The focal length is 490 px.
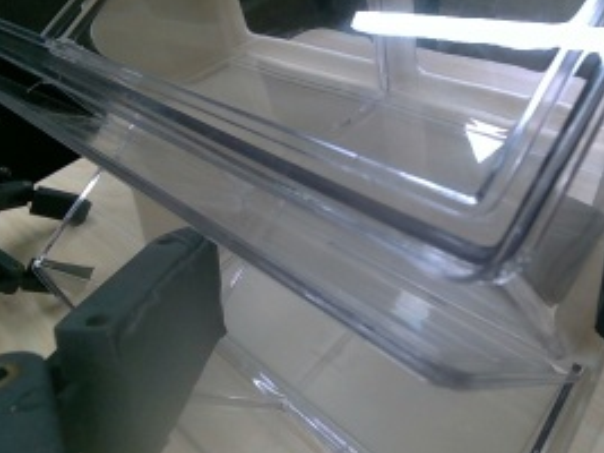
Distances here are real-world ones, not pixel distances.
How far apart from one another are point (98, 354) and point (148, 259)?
2.2 cm

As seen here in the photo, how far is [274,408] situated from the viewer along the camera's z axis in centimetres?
27.4

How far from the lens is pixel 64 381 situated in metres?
0.073

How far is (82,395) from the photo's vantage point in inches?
2.85

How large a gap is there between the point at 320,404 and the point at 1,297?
275 millimetres

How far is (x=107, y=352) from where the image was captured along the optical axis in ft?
0.231

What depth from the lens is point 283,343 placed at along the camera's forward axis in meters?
0.303

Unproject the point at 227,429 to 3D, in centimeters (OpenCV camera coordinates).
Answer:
(-3.9, 10.9, 27.4)

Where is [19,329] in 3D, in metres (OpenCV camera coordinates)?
(-0.196, 0.072, 0.375)

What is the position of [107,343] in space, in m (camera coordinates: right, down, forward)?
(-0.026, 0.016, 0.070)

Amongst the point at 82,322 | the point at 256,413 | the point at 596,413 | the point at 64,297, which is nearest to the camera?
the point at 82,322

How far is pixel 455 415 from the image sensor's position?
243mm

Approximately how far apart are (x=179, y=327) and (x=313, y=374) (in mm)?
208

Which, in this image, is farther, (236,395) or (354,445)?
(236,395)

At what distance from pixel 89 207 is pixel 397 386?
0.311 m

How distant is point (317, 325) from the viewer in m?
0.306

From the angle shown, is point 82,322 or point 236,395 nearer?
point 82,322

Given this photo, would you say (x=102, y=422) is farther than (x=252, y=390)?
No

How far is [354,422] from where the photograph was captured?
256 millimetres

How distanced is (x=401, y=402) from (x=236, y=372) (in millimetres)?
99

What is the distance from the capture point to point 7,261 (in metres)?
0.348

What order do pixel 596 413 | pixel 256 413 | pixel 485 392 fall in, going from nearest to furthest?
pixel 596 413
pixel 485 392
pixel 256 413

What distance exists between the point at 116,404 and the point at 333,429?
0.204 meters
